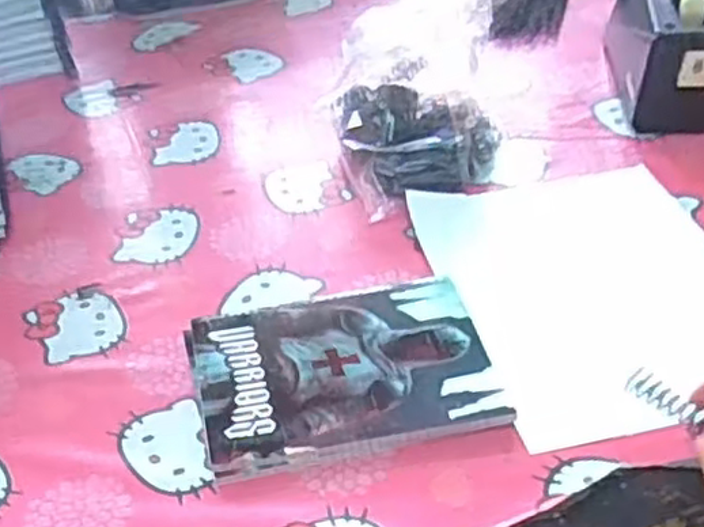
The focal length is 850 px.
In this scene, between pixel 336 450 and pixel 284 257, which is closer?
pixel 336 450

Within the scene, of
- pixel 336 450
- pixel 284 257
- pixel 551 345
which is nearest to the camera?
pixel 336 450

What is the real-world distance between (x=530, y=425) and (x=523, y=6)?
61.2cm

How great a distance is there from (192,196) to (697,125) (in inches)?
17.78

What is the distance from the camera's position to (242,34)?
3.537ft

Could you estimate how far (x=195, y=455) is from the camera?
53.9 centimetres

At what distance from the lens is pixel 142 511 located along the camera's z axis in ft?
1.658

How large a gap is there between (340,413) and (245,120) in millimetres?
432

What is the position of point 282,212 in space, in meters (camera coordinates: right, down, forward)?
(-0.063, -0.041, 0.758)

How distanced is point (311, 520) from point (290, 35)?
2.275 ft

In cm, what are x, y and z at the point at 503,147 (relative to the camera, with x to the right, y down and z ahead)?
(13.4, -10.0, 84.0)

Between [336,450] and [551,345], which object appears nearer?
[336,450]

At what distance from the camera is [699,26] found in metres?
0.804

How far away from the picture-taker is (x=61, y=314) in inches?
25.90

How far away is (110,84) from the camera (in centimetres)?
96.7

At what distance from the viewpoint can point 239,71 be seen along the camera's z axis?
38.89 inches

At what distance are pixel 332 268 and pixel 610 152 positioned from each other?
0.297 metres

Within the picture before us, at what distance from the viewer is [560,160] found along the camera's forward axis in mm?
824

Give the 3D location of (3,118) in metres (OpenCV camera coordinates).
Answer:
(-0.370, -0.151, 0.902)

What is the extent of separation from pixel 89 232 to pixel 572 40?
577 mm

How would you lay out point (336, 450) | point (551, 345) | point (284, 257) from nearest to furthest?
point (336, 450), point (551, 345), point (284, 257)

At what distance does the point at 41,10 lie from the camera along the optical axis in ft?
3.103
